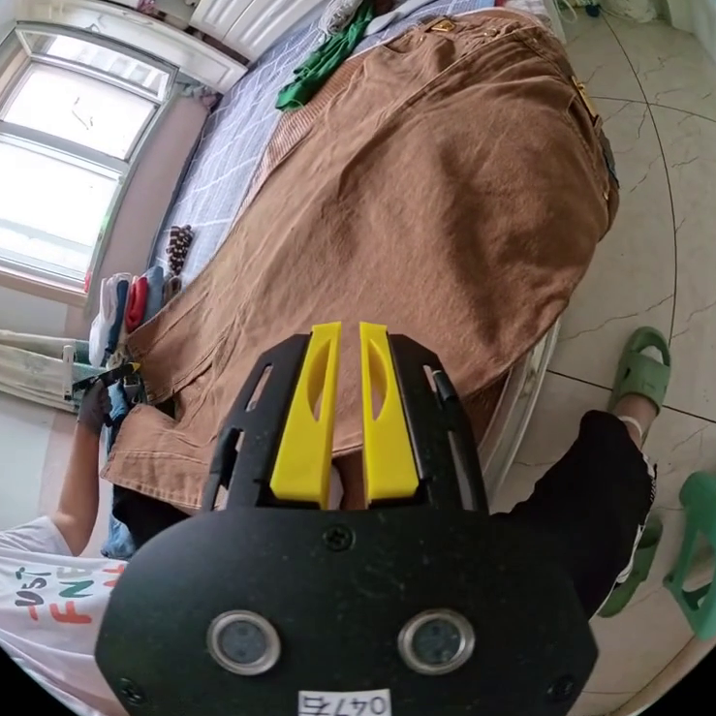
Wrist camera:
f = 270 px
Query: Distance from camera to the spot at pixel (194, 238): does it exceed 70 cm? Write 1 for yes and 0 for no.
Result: 1
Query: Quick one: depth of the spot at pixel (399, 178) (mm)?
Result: approximately 252 mm
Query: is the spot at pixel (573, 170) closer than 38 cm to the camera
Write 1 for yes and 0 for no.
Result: 1
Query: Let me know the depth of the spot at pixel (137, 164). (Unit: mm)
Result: approximately 1244 mm
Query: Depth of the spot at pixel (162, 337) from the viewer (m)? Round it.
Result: approximately 0.68 m
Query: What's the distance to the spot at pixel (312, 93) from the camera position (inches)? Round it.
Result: approximately 18 in
